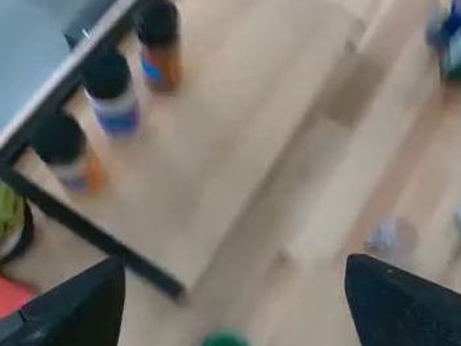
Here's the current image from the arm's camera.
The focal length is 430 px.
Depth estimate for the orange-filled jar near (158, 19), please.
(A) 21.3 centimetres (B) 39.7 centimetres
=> B
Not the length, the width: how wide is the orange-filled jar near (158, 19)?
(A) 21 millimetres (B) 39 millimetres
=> B
